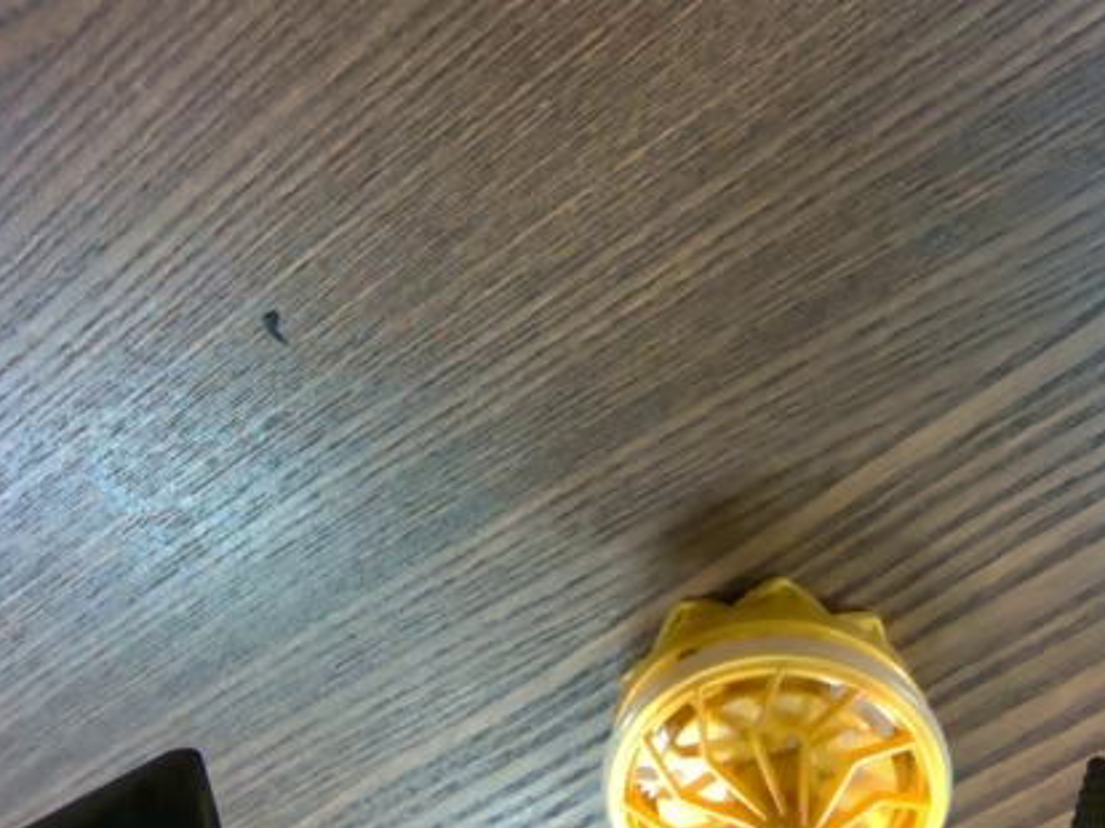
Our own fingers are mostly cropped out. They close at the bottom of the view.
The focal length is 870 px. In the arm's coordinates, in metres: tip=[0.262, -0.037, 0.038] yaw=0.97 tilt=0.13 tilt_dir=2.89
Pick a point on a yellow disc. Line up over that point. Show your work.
Yellow disc: pixel (775, 757)
Spot straight below the gripper: (662, 637)
Gap right in the picture: about 0.016 m
Gap up in the picture: about -0.012 m
Picture right, in the arm's axes = (cos(yaw), sin(yaw)) = (cos(0.97), sin(0.97)) = (0.565, 0.825)
Picture up, in the arm's axes = (-sin(yaw), cos(yaw)) = (-0.825, 0.565)
Move = gap right * picture right + gap up * picture up = 0.016 * (0.565, 0.825) + (-0.012) * (-0.825, 0.565) = (0.019, 0.006) m
Goal = tip + move = (0.262, -0.037) + (0.019, 0.006) = (0.281, -0.031) m
Distance to move = sqrt(0.019^2 + 0.006^2) = 0.01992 m
Lined up before the move (within 0.02 m)? 0.01992 < 0.02, so yes
